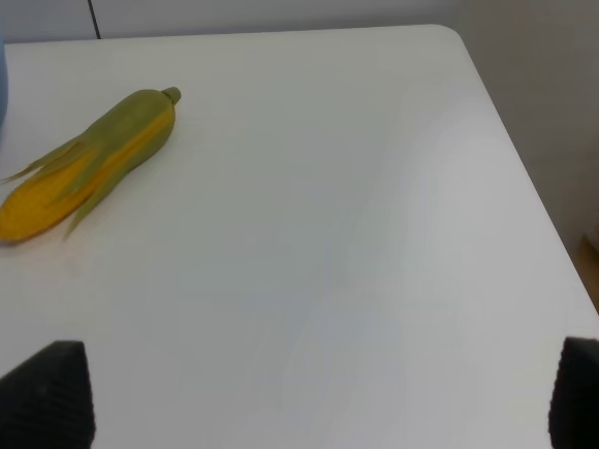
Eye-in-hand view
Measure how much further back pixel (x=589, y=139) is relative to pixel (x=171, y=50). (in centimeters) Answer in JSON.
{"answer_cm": 23.9}

